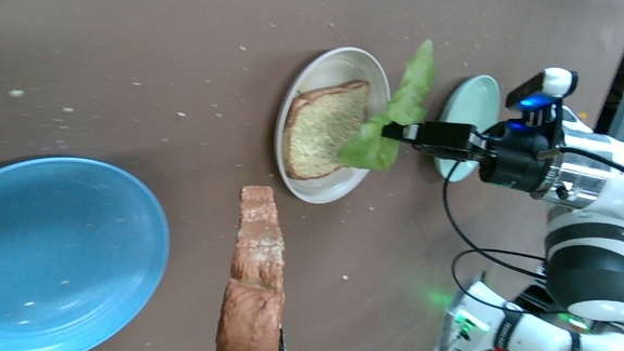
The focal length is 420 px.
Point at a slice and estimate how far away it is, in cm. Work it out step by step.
Location: (324, 116)
Edges: (318, 177), (329, 87)
Apparent size = √((329 − 318)² + (177 − 87)²) = 91 px
Physical size ≈ 11.4 cm
Depth = focal length × physical size / apparent size = 420 × 11.4 / 91 = 52.6 cm
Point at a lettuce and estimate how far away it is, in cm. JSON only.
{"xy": [368, 150], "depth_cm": 53.5}
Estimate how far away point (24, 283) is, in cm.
36.1
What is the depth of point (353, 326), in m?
0.794
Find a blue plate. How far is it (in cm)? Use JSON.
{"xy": [51, 247], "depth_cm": 36.5}
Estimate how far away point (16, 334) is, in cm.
37.0
